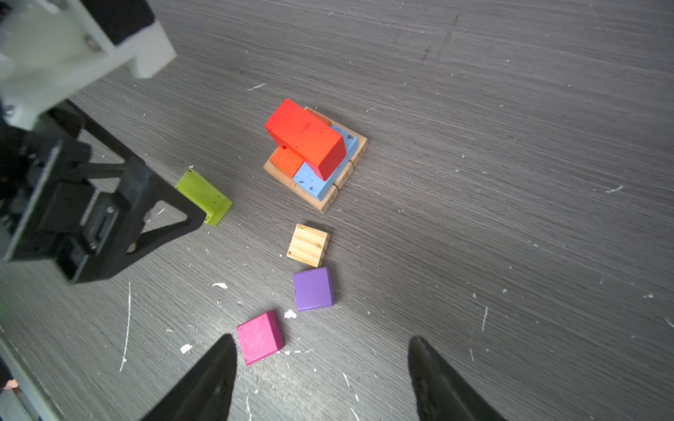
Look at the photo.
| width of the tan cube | 31 millimeters |
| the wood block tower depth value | 175 millimeters |
